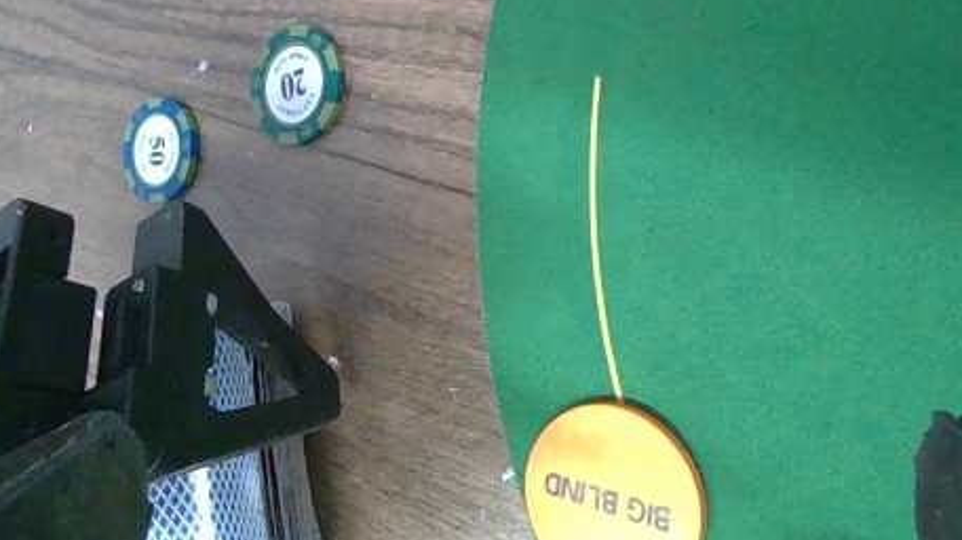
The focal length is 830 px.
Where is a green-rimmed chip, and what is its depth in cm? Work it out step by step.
Location: (300, 72)
Edges: (298, 26), (298, 142)
Size in the image = 142 - 26 = 116 px
Actual size ≈ 3.9 cm
Depth = focal length · actual size / size in the image = 830 · 3.9 / 116 = 27.9 cm
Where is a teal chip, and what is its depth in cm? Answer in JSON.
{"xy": [159, 148], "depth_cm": 30.5}
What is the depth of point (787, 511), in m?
0.190
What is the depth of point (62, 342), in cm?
18.2
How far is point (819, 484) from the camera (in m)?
0.187
